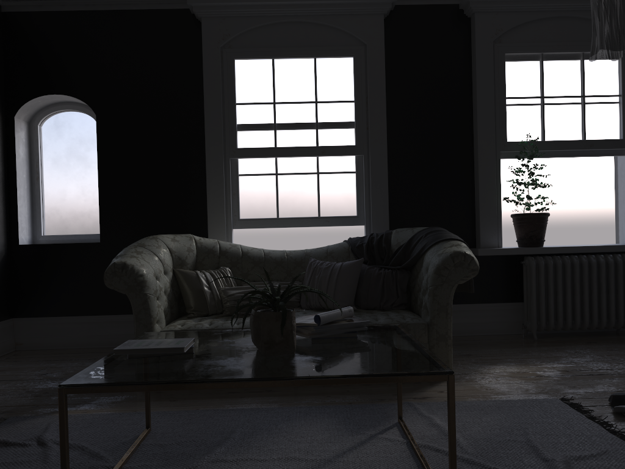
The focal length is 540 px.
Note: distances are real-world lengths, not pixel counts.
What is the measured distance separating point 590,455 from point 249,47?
183 inches

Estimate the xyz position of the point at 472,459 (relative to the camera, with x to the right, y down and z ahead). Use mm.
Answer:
(745, 1000, 2527)

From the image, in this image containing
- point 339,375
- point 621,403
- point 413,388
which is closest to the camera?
point 339,375

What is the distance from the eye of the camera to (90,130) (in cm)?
590

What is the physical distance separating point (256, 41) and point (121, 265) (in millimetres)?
2836

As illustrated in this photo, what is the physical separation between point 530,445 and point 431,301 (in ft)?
4.83

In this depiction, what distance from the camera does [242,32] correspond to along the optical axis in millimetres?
5470

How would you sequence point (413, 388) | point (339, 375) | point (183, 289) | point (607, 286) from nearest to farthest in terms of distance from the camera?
point (339, 375)
point (413, 388)
point (183, 289)
point (607, 286)

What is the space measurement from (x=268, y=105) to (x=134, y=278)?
244cm

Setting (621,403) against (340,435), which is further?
(621,403)

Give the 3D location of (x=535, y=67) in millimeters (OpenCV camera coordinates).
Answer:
(2303, -1835, 5587)

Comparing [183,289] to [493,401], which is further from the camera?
[183,289]

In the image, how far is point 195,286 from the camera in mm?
4489

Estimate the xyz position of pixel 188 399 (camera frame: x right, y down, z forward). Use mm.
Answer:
(-840, 1044, 3677)

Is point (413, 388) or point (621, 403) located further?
point (413, 388)

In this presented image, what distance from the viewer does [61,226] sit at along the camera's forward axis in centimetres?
591

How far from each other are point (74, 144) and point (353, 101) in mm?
3064

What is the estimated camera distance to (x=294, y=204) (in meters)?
5.60

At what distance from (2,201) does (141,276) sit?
2454mm

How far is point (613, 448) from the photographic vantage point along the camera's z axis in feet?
8.63

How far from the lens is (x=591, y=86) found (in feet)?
18.4

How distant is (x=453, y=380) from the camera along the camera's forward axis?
78.6 inches

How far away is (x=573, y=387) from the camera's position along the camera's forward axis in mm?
3695
